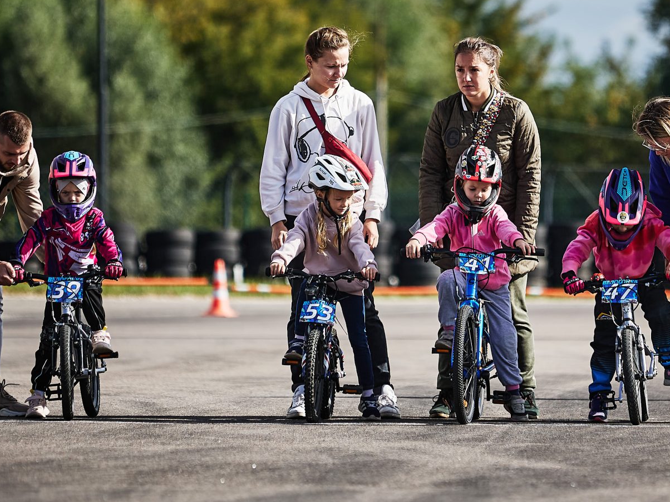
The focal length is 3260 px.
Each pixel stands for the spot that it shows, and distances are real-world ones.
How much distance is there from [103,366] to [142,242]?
41646mm

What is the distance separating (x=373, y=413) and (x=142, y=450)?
8.62 feet

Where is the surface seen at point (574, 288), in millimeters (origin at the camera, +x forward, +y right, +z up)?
(16298, 1200, -190)

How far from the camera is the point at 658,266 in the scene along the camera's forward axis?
1671 cm

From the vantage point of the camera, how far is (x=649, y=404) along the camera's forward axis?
1836cm

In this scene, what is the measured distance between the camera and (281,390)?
20.0m

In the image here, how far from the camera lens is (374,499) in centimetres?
1195

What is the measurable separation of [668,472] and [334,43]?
4.27 metres

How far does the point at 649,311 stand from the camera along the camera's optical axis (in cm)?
1717

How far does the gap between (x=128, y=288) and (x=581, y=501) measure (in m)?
37.2

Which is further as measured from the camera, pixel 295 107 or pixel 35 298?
pixel 35 298

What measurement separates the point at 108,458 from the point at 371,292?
2877mm

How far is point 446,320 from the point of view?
16640 millimetres

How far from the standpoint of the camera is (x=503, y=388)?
58.3ft

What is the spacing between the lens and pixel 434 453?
46.6 feet

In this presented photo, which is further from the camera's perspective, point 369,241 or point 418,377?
point 418,377

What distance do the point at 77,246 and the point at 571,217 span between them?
54.2m

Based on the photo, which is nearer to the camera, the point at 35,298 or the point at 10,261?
the point at 10,261

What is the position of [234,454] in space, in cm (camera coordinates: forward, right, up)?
(1416, -43, -88)

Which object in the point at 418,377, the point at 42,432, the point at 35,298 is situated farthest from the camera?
the point at 35,298

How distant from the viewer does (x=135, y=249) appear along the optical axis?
54603mm

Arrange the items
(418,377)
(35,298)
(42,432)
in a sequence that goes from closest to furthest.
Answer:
(42,432) < (418,377) < (35,298)

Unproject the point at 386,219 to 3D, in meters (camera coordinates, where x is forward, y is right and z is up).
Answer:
(67.95, 1.07, 0.65)
